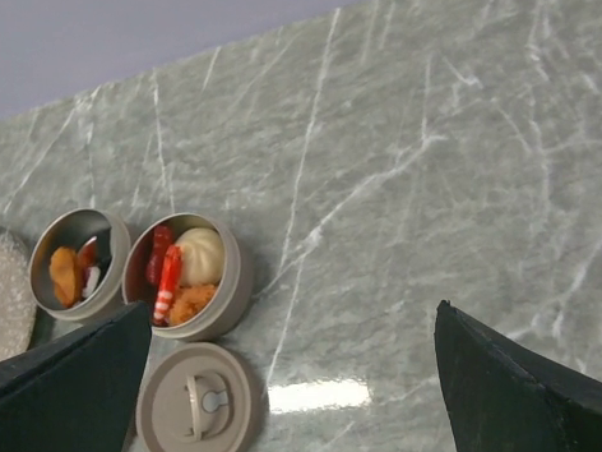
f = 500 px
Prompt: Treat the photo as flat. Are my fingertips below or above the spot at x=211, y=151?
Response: below

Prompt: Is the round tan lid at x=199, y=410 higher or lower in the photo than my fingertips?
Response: lower

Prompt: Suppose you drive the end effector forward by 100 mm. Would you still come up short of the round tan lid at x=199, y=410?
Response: no

